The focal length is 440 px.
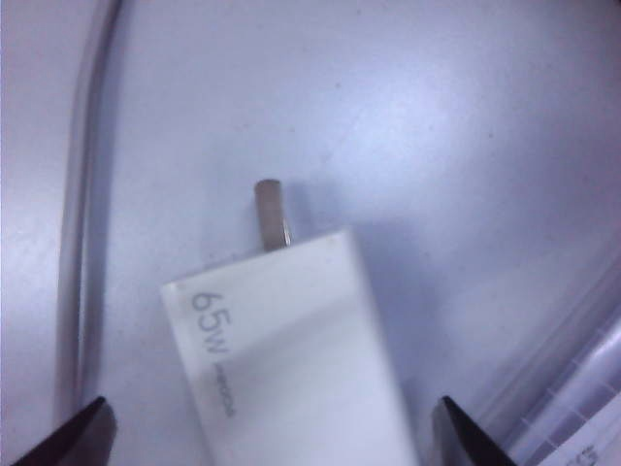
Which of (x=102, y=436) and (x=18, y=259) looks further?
(x=18, y=259)

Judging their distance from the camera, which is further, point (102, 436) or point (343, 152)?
point (343, 152)

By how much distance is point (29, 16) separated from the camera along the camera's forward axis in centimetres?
12.4

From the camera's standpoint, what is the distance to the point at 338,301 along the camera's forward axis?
0.315 feet

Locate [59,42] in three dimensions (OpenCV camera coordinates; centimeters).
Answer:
(-7.2, -5.3, 12.4)

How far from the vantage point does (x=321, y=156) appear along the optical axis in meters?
0.125

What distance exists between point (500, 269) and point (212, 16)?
0.354 feet

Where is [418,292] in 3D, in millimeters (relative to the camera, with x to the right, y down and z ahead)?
(29, 18, 126)

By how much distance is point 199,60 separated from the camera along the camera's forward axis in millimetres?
125

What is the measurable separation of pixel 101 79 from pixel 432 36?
0.094 meters

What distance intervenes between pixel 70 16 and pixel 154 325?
0.297 feet

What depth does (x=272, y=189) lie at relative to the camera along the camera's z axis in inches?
4.61

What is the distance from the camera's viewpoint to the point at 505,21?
0.406 ft

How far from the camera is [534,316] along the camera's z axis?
0.413 ft

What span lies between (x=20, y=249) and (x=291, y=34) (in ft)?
0.323

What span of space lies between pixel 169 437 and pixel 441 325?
8.5 cm

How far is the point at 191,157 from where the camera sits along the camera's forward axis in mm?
126

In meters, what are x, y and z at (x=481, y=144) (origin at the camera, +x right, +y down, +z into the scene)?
(0.047, -0.025, 0.125)

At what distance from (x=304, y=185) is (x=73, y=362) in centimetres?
8.4

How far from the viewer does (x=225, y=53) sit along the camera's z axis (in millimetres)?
124
